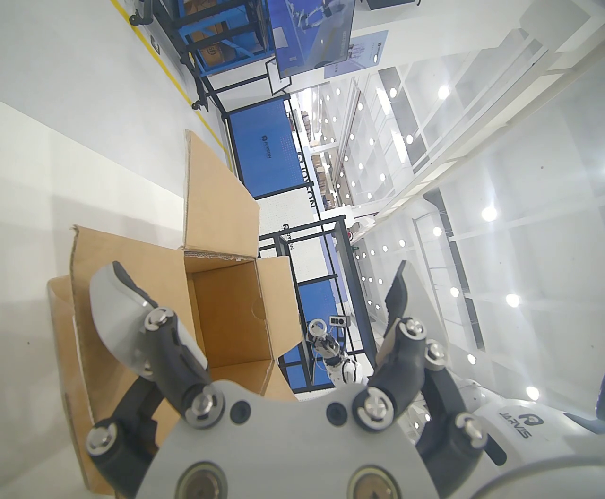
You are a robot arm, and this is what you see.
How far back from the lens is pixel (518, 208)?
around 3447 mm

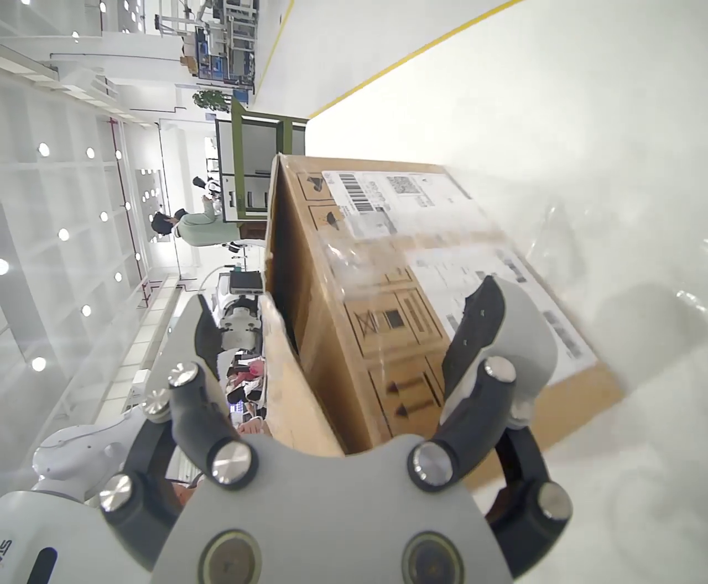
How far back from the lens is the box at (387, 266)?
around 162 mm

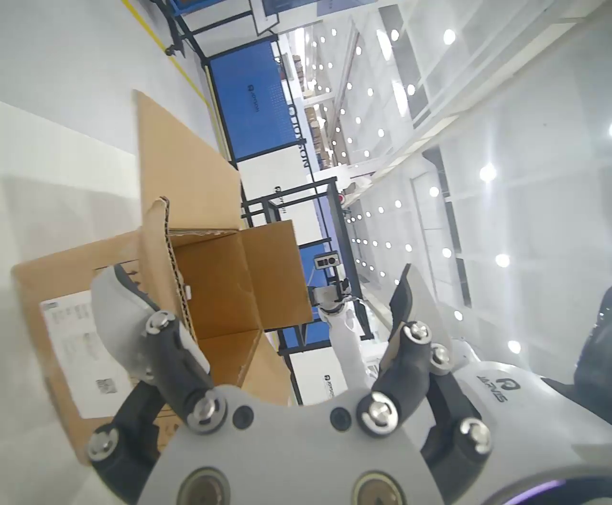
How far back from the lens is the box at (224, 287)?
around 476 mm

